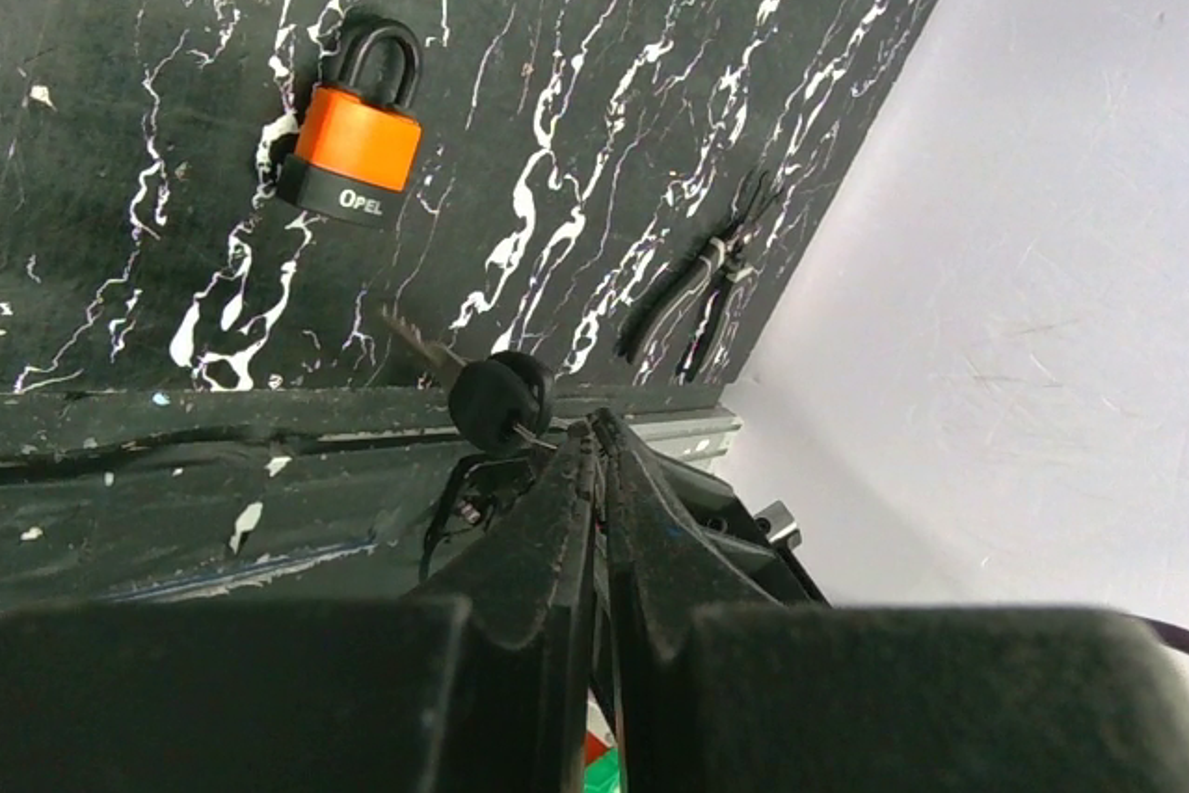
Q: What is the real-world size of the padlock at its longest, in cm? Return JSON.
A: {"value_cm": 7.1}
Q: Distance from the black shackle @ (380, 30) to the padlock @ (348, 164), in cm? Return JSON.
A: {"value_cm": 4.7}
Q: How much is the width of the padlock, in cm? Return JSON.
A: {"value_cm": 4.0}
